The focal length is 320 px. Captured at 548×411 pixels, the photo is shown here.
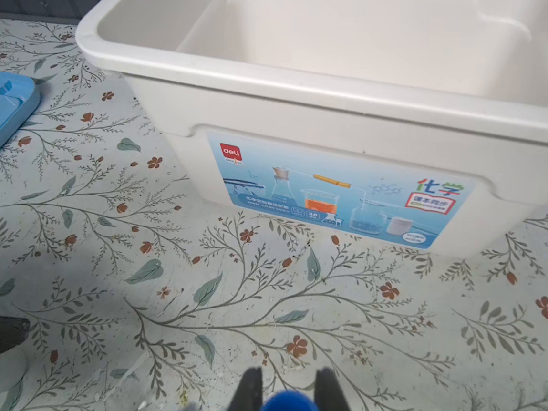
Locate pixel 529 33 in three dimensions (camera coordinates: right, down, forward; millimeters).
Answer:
(230, -145, 276)

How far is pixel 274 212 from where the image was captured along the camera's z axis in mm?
299

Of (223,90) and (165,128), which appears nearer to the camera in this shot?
(223,90)

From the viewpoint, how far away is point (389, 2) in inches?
12.11

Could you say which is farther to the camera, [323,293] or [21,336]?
[323,293]

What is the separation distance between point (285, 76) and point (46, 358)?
27.9cm

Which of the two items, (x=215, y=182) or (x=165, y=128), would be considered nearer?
(x=165, y=128)

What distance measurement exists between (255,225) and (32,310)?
205mm

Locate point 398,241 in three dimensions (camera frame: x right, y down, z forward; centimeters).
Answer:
(10.8, 3.0, 27.5)

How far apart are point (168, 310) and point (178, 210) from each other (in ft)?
0.312

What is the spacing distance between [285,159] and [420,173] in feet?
0.294

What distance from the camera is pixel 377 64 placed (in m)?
0.353

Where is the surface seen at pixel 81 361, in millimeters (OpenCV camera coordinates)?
(-153, 117, 265)

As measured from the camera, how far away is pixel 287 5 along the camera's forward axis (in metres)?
0.341

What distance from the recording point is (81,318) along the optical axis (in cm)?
28.3

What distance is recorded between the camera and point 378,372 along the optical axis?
0.792ft

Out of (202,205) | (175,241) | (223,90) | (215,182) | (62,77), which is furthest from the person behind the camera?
(62,77)

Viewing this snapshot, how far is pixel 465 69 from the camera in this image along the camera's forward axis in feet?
1.075

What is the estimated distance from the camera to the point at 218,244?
31.0 centimetres

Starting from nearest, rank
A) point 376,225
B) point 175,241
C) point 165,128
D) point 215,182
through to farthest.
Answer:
point 165,128 < point 376,225 < point 215,182 < point 175,241

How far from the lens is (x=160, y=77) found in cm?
17.7

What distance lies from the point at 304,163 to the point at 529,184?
5.30 inches

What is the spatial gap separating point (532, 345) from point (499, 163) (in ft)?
0.537
